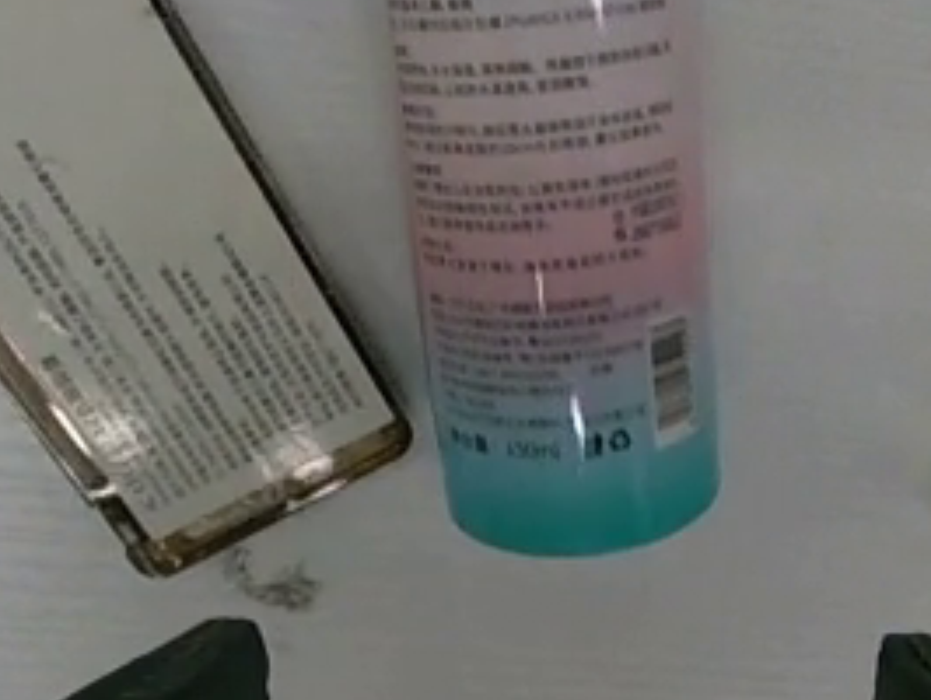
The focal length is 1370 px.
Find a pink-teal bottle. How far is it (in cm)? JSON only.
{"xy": [540, 127], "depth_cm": 17.7}
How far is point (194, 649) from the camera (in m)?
0.13
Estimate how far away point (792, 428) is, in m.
0.25
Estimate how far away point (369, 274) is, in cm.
22.3
